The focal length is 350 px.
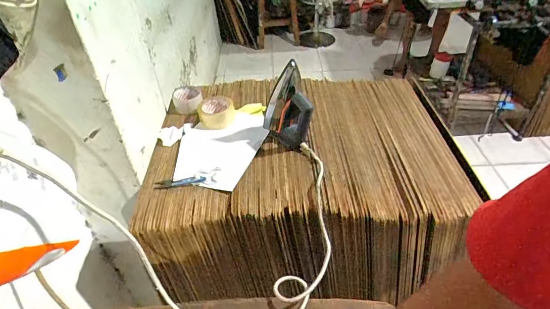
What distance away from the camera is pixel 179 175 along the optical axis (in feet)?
2.789

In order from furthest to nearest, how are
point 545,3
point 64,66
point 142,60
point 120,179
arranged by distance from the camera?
point 545,3 > point 142,60 > point 120,179 > point 64,66

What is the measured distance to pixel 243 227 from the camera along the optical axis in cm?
78.4

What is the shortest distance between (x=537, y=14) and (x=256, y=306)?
1.796 metres

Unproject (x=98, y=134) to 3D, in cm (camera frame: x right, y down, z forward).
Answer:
(-36.2, -4.1, 73.1)

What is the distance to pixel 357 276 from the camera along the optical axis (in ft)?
2.994

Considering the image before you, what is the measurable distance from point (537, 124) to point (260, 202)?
2.087 metres

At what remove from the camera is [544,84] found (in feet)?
6.229

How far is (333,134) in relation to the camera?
95.4 cm

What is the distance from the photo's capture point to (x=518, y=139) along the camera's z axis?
2.143 meters

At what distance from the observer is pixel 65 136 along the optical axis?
0.728 metres

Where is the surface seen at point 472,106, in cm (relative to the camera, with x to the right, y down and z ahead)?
(114.2, -27.5, 202.6)

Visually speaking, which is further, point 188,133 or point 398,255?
point 188,133

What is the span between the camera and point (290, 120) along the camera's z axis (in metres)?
0.907

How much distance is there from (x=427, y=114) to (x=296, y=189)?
50.6 cm

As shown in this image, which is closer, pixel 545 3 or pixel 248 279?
pixel 248 279

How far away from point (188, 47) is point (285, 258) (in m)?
1.635

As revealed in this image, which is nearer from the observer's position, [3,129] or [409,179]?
[3,129]

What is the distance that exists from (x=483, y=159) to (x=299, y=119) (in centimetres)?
157.7

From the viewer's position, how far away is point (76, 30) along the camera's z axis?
589 millimetres

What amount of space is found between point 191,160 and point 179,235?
0.636 feet

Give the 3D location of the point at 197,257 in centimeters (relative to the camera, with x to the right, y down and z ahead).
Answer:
(-17.8, 23.9, 81.7)

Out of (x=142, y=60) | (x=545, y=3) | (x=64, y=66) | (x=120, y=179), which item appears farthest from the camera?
(x=545, y=3)
